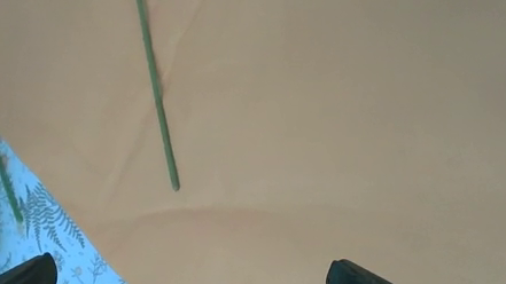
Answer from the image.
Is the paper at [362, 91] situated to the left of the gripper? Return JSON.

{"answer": false}

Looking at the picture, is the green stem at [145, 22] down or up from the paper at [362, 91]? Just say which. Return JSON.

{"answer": "up"}

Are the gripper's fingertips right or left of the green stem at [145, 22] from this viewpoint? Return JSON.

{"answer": "right"}

